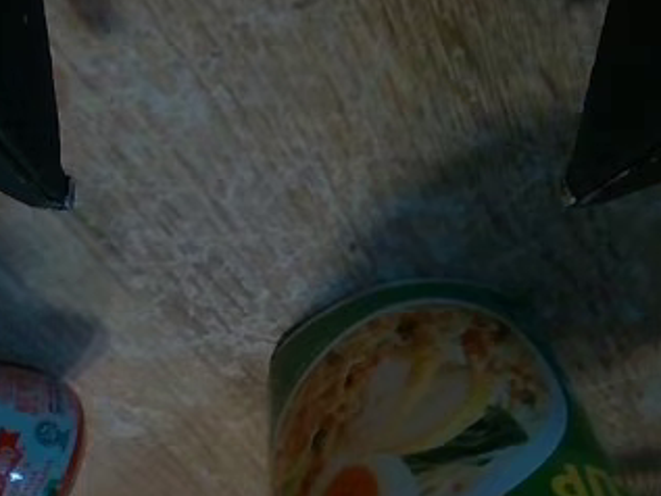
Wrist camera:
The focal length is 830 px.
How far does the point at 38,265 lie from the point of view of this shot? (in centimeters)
16.5cm
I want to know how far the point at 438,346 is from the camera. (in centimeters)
17.2cm
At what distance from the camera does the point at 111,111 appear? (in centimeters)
14.2cm
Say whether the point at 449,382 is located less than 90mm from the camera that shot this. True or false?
false
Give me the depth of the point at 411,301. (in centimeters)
18.3cm
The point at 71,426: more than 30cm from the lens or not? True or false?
false
